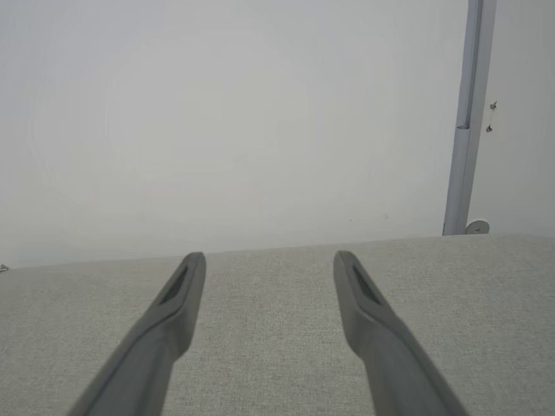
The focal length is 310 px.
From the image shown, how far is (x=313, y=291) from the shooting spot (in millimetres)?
349

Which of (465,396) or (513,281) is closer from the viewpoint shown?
(465,396)

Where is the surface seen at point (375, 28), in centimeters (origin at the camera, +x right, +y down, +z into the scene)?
(13.9, -25.5, 45.1)

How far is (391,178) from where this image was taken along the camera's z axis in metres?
0.549

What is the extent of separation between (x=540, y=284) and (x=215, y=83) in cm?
48.7

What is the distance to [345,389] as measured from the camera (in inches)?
9.70

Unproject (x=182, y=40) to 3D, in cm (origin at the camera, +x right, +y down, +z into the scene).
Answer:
(-14.4, -25.4, 46.6)

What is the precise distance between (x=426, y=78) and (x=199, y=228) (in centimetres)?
46.2

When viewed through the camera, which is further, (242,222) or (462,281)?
(242,222)

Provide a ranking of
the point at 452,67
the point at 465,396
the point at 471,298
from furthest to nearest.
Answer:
the point at 452,67 → the point at 471,298 → the point at 465,396

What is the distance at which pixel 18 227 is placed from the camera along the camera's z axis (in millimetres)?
637

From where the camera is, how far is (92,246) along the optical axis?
0.648 metres

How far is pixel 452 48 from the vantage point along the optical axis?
0.457 meters

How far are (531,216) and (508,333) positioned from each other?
462mm

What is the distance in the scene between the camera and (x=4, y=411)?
260 millimetres

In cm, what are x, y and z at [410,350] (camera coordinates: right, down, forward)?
(2.9, 3.1, 7.0)

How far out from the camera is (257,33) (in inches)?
18.07

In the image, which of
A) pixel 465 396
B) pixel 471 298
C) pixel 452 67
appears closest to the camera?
pixel 465 396

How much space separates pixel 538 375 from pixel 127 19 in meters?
0.627

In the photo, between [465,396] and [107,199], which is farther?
[107,199]

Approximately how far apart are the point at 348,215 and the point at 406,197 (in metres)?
0.104

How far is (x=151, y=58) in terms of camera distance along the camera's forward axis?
1.571ft

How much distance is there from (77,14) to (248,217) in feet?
1.391
